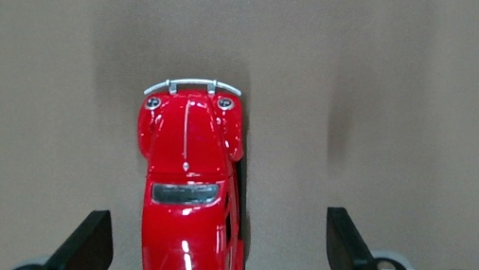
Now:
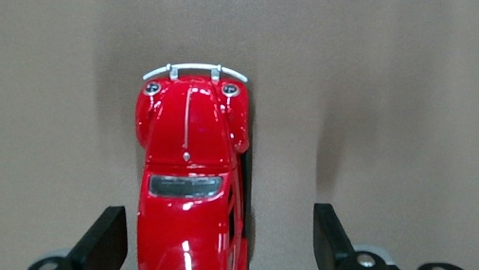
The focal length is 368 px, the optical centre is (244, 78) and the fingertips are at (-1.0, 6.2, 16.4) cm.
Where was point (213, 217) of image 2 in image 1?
[211, 221]
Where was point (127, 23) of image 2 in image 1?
[128, 40]
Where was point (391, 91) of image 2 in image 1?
[382, 89]
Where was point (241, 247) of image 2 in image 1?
[238, 248]
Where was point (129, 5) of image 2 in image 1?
[129, 23]
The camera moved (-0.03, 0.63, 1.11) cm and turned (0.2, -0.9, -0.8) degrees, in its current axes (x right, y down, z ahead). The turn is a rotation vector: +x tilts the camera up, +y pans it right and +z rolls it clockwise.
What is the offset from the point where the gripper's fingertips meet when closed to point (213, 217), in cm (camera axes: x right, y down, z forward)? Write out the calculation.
Match in image 1: (211, 221)
Lens distortion: small
Corrected for the turn = (211, 221) rotated by (-0.2, 0.9, 0.8) degrees = (215, 222)
Shift in y = 222 - 217 = 5 px, too small to triangulate
Depth: about 12.6 cm
Right of the camera = (x - centre x) * depth / focal length = (213 - 244) * 12.6 / 368 = -1.1 cm
Down from the camera = (y - centre y) * depth / focal length = (217 - 78) * 12.6 / 368 = 4.8 cm
From the fingertips = (right, down, depth) - fingertips = (-1.1, 4.8, 12.6) - (-1.0, 6.2, 16.4) = (-0.1, -1.4, -3.8) cm
Would the fingertips close on that exact spot? maybe
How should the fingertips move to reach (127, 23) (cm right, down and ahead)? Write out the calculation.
Match in image 1: (128, 40)
Lens distortion: small
Corrected for the turn = (128, 40) rotated by (-0.2, 0.9, 0.8) degrees = (135, 40)
Shift in y = 40 - 23 = 17 px
Pixels from centre = 40 - 78 = -38 px
Depth = (focal length * move down - pixels from centre * move ahead) / shift = (368 * 0.63 - (-38) * 1.11) / 17 = (231.84 - (-42.18)) / 17 = 274.02 / 17 = 16.1 cm
Right of the camera = (x - centre x) * depth / focal length = (127 - 244) * 16.1 / 368 = -5.1 cm
Down from the camera = (y - centre y) * depth / focal length = (23 - 78) * 16.1 / 368 = -2.4 cm
From the fingertips = (right, down, depth) - fingertips = (-5.1, -2.4, 16.1) - (-1.0, 6.2, 16.4) = (-4.1, -8.6, -0.3) cm
Would the fingertips close on that exact spot? no
